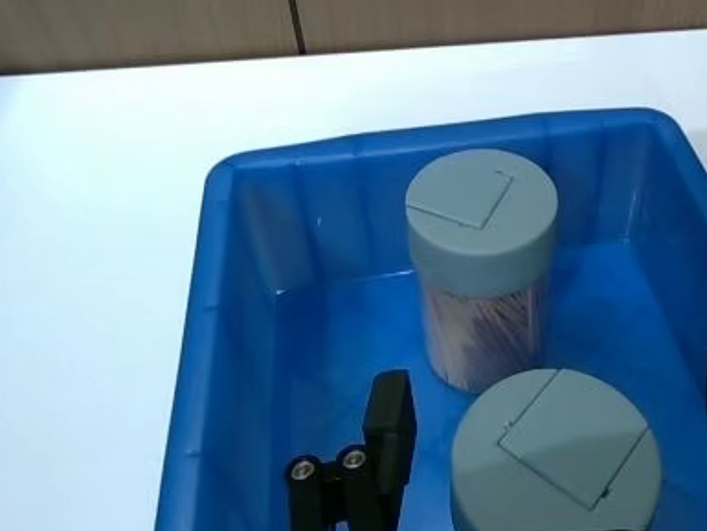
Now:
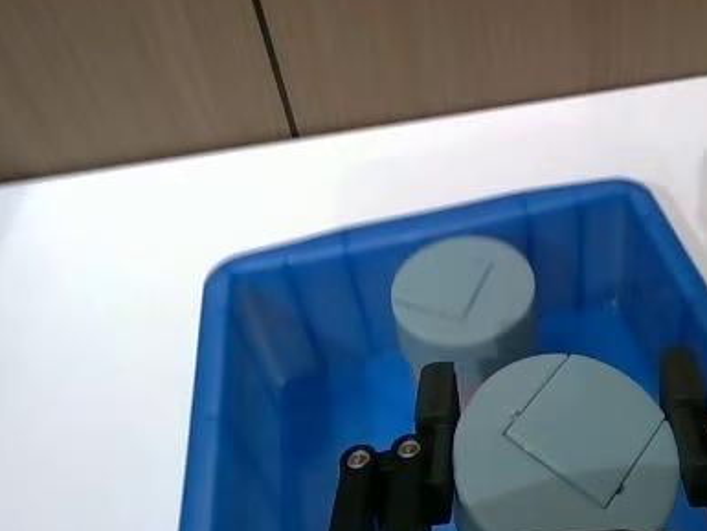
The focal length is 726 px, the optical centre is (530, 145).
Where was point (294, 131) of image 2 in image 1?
[302, 48]
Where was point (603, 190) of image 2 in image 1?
[629, 118]
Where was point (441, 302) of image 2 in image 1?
[459, 210]
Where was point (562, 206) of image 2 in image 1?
[585, 131]
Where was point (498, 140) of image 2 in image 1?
[512, 73]
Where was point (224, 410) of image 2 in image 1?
[223, 304]
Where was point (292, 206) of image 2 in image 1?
[296, 121]
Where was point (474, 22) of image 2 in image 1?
out of view
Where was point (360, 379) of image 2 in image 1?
[360, 295]
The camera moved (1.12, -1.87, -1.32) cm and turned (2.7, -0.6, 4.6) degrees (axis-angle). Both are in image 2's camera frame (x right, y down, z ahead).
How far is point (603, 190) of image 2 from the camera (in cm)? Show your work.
Same point in image 1: (629, 118)
Lens distortion: small
With the camera's turn undone = (629, 118) rotated by (-2.7, 0.6, -4.6) degrees = (636, 144)
Shift in y = 144 − 190 = -46 px
Pixels from centre = 144 − 145 = -1 px
Depth = (focal length × move down − pixels from centre × move ahead) ÷ shift = (726 × (-1.87) − (-1) × (-1.32)) ÷ (-46) = (-1357.62 − 1.32) ÷ (-46) = -1358.94 ÷ (-46) = 29.5 cm
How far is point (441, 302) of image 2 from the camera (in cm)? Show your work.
Same point in image 1: (459, 210)
Lens distortion: small
With the camera's turn undone = (459, 210) rotated by (-2.7, 0.6, -4.6) degrees = (473, 250)
Shift in y = 250 − 302 = -52 px
Pixels from centre = 250 − 145 = 105 px
Depth = (focal length × move down − pixels from centre × move ahead) ÷ shift = (726 × (-1.87) − 105 × (-1.32)) ÷ (-52) = (-1357.62 − (-138.6)) ÷ (-52) = -1219.02 ÷ (-52) = 23.4 cm
